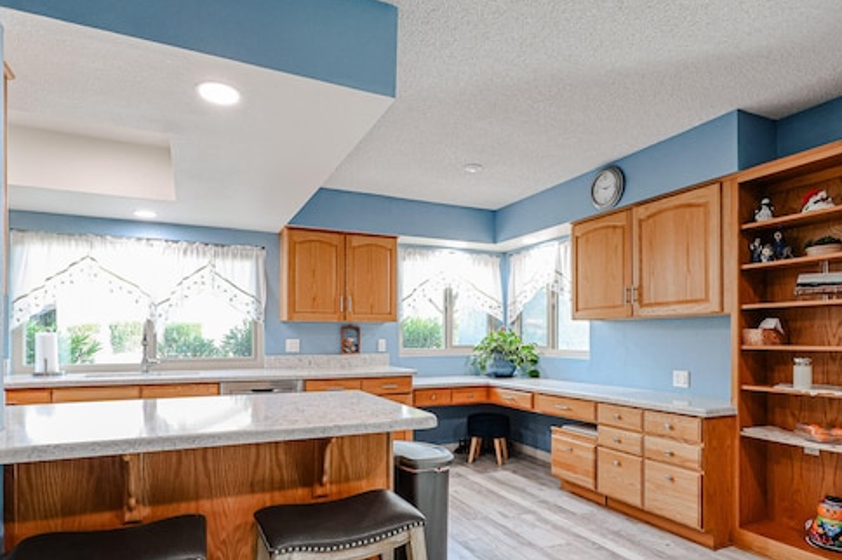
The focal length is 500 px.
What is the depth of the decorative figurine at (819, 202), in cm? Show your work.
Endpoints: (800, 210), (833, 202)
Real span ≈ 18.1 cm
Span in pixels = √((833 − 800)² + (210 − 202)²) = 34 px
Depth = focal length × real span ÷ span in pixels = 500 × 18.1 ÷ 34 = 266.2 cm
